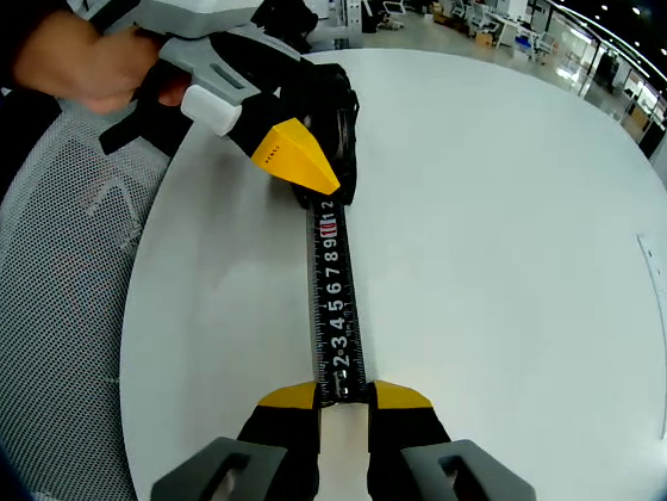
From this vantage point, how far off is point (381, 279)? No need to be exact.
15 cm
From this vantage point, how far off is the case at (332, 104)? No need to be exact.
14 cm
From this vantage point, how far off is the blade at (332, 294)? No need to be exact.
13 cm
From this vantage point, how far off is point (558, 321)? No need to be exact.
12 cm
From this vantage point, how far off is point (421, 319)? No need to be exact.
14 cm
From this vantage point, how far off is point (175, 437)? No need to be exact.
11 cm
